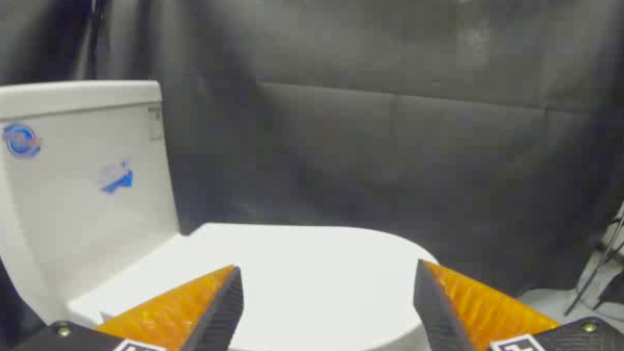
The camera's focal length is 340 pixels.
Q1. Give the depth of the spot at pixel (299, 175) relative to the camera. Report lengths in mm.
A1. 702 millimeters.

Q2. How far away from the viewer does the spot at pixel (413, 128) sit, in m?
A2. 0.632 meters.

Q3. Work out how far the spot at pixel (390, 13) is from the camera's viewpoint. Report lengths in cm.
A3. 57.1 centimeters.

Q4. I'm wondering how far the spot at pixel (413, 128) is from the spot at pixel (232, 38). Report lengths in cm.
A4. 42.4 centimeters.

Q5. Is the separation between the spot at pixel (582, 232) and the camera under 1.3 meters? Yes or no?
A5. Yes.

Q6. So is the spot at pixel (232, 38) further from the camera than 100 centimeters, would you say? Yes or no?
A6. No.

